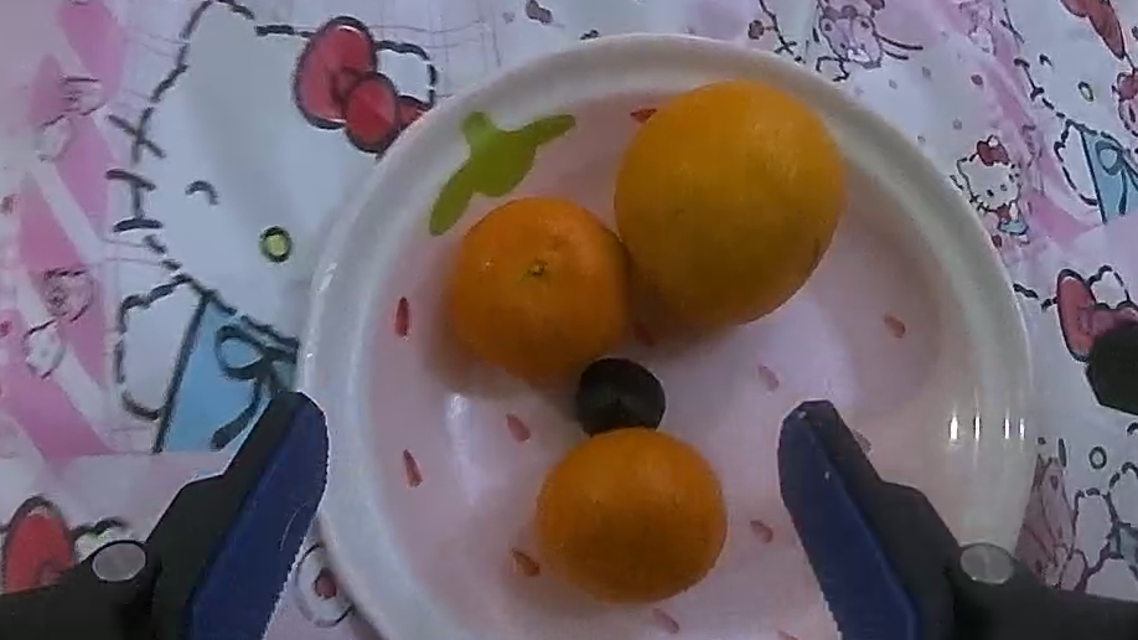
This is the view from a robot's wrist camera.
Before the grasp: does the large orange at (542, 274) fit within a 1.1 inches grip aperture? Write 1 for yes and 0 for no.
0
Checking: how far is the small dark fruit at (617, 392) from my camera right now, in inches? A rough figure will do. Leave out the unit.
7
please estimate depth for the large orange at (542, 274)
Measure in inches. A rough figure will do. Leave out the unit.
7
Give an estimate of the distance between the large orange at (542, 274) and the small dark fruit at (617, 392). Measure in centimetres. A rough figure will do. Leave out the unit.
4
